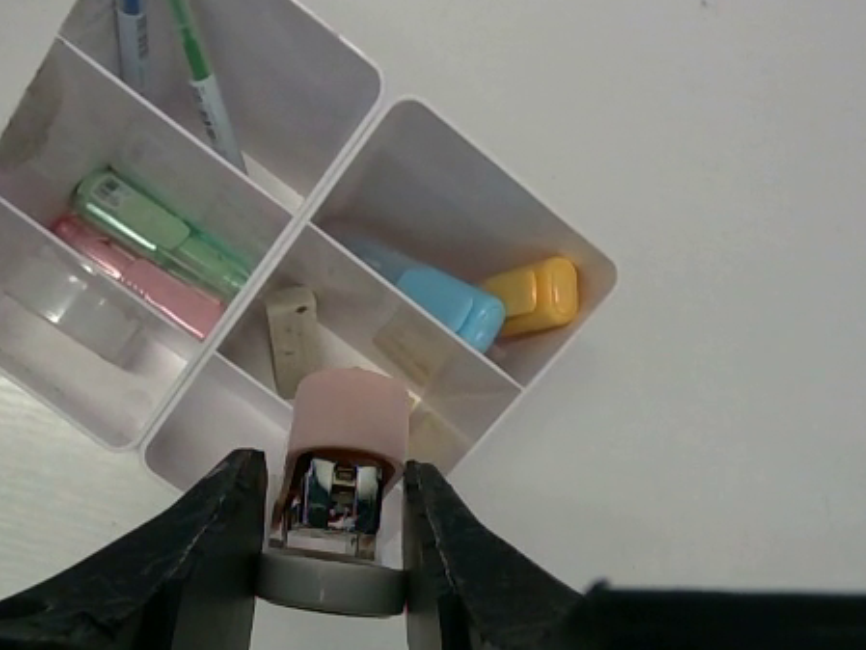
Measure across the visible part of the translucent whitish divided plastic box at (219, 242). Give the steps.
Physical span ≈ 19.2 cm
Edges: (25, 94), (479, 441)
Span in the image = sqrt((479 - 25)^2 + (441 - 94)^2) = 571 px
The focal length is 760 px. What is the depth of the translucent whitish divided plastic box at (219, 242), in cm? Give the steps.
Depth = focal length * physical span / span in the image = 760 * 19.2 / 571 = 25.6 cm
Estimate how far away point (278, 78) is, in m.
0.265
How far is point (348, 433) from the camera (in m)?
0.132
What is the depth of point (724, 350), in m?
0.406
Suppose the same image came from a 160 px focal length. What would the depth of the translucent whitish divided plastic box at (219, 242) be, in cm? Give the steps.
Depth = focal length * physical span / span in the image = 160 * 19.2 / 571 = 5.4 cm
